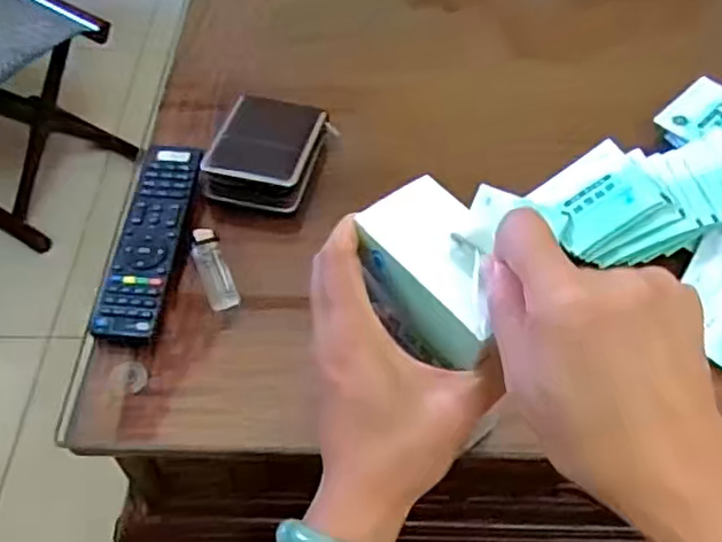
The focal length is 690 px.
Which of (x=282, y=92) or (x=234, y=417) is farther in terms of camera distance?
(x=282, y=92)

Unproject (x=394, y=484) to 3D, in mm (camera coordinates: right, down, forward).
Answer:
(15, 97, 314)

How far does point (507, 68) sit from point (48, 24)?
769 mm

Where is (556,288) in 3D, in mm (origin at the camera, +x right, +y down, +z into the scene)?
(71, 6, 252)

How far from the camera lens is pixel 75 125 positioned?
51.54 inches

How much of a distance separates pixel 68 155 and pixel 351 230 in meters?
1.141

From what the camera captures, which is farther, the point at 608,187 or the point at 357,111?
the point at 357,111

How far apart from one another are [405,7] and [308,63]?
16.1 centimetres

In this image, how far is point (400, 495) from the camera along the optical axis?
1.037 feet

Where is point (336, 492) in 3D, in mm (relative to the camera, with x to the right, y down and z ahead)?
(-11, 103, 323)

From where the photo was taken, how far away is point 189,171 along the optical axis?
1.813 ft

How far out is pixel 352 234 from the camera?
1.118ft

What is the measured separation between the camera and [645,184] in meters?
0.532

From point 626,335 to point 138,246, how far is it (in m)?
0.370

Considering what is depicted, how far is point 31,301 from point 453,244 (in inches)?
56.97

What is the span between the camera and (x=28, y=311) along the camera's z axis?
154.5cm

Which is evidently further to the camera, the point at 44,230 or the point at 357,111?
the point at 44,230

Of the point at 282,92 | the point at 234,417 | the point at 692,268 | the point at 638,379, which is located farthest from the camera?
the point at 282,92

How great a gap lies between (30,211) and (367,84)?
71.3cm

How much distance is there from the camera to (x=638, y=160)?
21.57 inches

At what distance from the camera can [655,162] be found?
1.788 ft

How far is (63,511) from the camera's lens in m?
1.119

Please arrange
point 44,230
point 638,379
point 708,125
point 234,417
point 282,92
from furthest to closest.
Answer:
point 44,230 → point 282,92 → point 708,125 → point 234,417 → point 638,379
